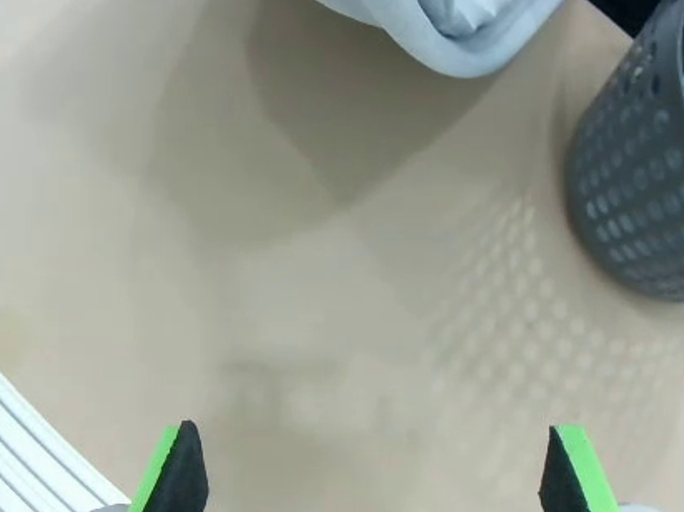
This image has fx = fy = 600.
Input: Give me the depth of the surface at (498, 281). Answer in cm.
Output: It's roughly 45.0 cm from the lens.
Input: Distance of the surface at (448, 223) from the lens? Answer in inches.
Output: Looks like 17.9 in.
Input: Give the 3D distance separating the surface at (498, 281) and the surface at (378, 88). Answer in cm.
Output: Looks like 18.1 cm.
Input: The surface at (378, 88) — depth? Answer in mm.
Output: 474 mm from the camera.
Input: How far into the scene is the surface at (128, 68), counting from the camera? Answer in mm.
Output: I'd say 457 mm.
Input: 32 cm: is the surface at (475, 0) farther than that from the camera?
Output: yes
